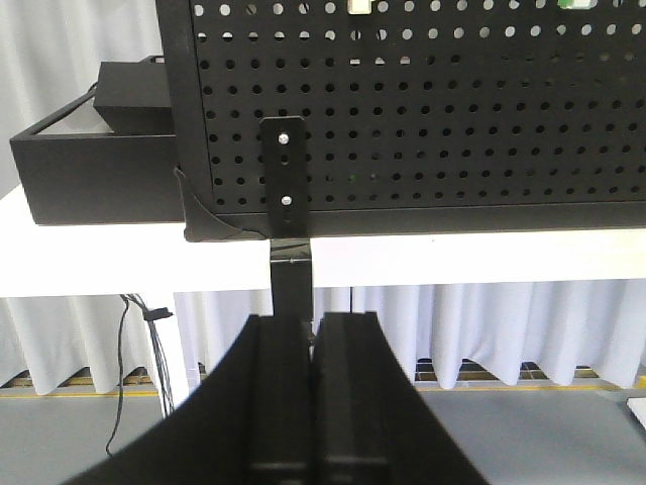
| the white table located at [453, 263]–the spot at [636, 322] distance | 118.2 cm. |
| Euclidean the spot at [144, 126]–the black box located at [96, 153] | 4.1 cm. |
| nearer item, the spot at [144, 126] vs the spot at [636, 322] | The spot at [144, 126]. |
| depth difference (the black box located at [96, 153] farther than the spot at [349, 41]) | 6.4 cm. |
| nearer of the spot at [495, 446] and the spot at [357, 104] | The spot at [357, 104]. |
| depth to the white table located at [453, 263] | 36.2 cm. |
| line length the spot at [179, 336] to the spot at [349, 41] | 53.0 cm. |
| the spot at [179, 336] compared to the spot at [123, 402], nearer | The spot at [179, 336]. |
